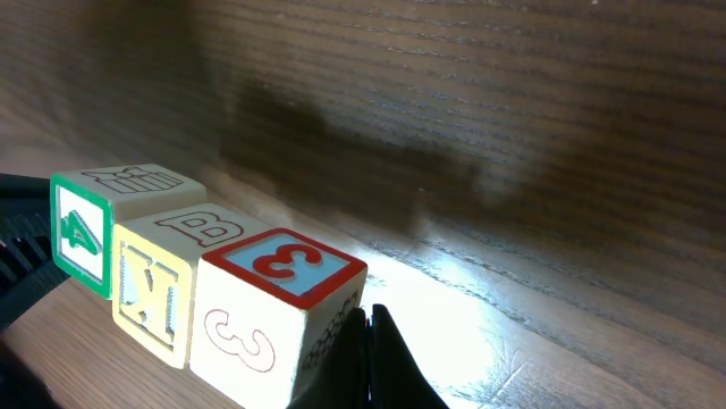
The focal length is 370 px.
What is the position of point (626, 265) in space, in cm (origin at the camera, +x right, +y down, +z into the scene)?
(7.5, 1.8, 10.3)

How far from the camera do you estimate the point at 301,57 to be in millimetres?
137

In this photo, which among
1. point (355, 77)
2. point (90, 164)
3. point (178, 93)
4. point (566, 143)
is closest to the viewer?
point (566, 143)

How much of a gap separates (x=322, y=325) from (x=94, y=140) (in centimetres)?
19.2

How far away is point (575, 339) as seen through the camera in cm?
11.2

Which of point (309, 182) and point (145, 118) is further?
point (145, 118)

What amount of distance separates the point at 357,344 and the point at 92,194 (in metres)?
0.089

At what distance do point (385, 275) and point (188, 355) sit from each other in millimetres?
70

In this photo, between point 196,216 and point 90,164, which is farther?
point 90,164

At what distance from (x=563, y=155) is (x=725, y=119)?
3.5cm

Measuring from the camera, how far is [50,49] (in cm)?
20.6

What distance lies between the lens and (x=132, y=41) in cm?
17.6

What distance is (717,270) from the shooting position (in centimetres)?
9.4

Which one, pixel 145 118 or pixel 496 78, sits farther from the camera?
pixel 145 118

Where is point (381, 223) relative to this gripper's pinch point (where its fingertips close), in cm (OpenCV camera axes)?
(0.8, -2.7, 3.9)

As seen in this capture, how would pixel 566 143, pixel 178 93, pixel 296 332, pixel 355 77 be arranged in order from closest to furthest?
1. pixel 296 332
2. pixel 566 143
3. pixel 355 77
4. pixel 178 93

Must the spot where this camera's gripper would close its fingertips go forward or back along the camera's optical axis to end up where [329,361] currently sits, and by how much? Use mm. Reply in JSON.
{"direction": "back", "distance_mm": 29}

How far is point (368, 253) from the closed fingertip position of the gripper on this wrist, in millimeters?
47

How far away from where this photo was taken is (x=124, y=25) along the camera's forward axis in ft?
0.578

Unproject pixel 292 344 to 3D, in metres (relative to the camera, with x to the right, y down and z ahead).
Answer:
(-0.014, 0.030, 0.078)

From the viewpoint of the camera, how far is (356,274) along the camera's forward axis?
0.094 metres

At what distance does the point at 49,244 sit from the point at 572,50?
0.169m

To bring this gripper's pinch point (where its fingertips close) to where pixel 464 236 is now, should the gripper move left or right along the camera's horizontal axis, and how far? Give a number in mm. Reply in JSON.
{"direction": "right", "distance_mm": 35}

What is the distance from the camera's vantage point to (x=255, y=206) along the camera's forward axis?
15.9 centimetres

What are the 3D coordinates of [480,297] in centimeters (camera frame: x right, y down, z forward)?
(4.0, 3.1, 12.3)

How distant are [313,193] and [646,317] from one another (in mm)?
113

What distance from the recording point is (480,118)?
114 mm
